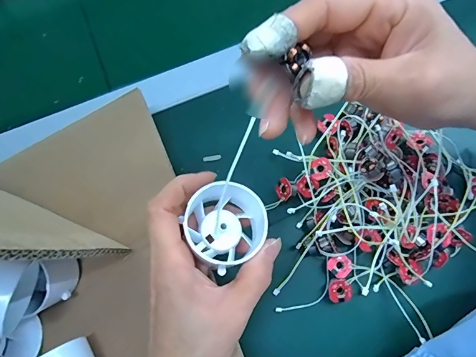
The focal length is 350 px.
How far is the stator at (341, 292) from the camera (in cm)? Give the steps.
Edge pixels: (327, 291), (352, 291)
Actual size ≈ 2.1 cm
Size in the image = 352 - 327 = 25 px
Distance = focal length * actual size / size in the image = 350 * 2.1 / 25 = 29.4 cm
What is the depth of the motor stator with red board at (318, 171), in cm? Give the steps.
Edge pixels: (320, 157), (320, 180)
Actual size ≈ 2.1 cm
Size in the image = 180 - 157 = 23 px
Distance = focal length * actual size / size in the image = 350 * 2.1 / 23 = 32.0 cm
